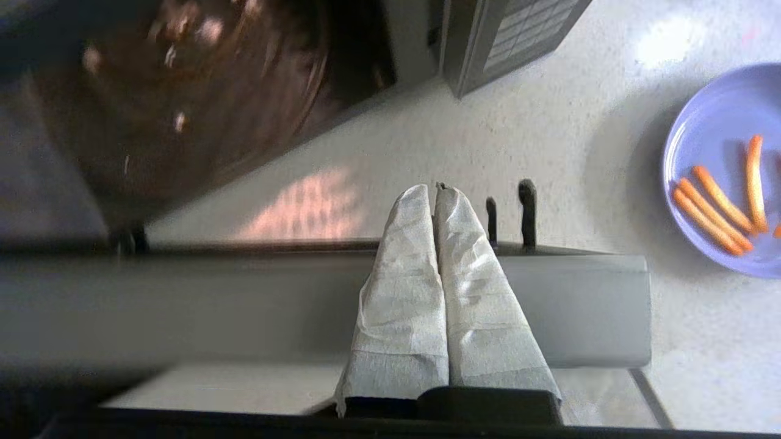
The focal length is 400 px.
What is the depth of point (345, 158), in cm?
39.2
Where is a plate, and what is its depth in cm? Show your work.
Pixel: (730, 111)
Edges: (721, 75), (721, 264)
Span in the image = 264 - 75 = 189 px
True span ≈ 17.5 cm
Distance from the camera = focal length * true span / span in the image = 400 * 17.5 / 189 = 37.0 cm
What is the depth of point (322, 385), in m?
0.39
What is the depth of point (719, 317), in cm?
38.3
